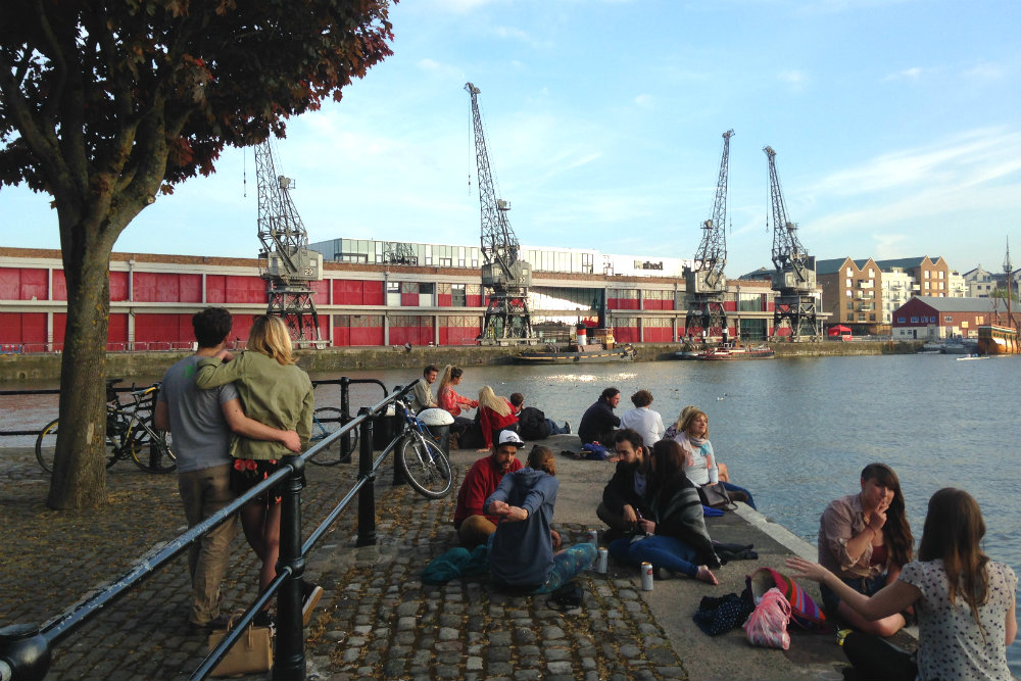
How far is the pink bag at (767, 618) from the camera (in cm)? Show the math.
Edge pixels: (775, 587), (775, 649)
Real size ≈ 36.6 cm
Size in the image = 649 - 587 = 62 px
Focal length ≈ 710 px
Depth = focal length · real size / size in the image = 710 · 36.6 / 62 = 419.1 cm
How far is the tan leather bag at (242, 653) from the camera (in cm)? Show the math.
Edge pixels: (208, 647), (272, 647)
Real size ≈ 33.8 cm
Size in the image = 272 - 208 = 64 px
Depth = focal length · real size / size in the image = 710 · 33.8 / 64 = 375.0 cm
